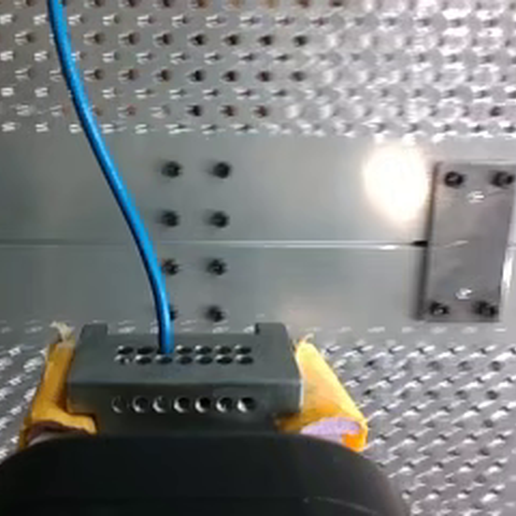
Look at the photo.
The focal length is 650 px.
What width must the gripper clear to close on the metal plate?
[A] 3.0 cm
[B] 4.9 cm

B

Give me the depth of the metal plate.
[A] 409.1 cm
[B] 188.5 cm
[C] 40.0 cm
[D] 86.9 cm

C

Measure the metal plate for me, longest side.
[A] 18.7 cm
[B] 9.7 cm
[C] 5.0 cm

B

